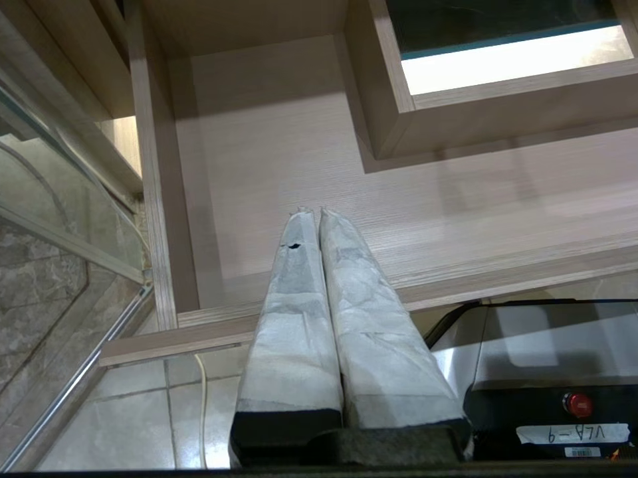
depth of pixel (x=61, y=227) relative to pixel (x=159, y=301), how much more
(Unit: m) Tell me briefly.
Estimated 0.070 meters.
depth of pixel (x=199, y=382) relative to pixel (x=227, y=266), how much more
(Unit: m) Tell me briefly.
Estimated 0.213 meters.
What depth does the camera see pixel (x=278, y=86) at (m)? Answer in a sentence.
It's about 0.600 meters away.
So how far away from us is pixel (x=258, y=99) in this picture (m)? Answer in a sentence.
Pixel (x=258, y=99) sits about 0.593 meters away.
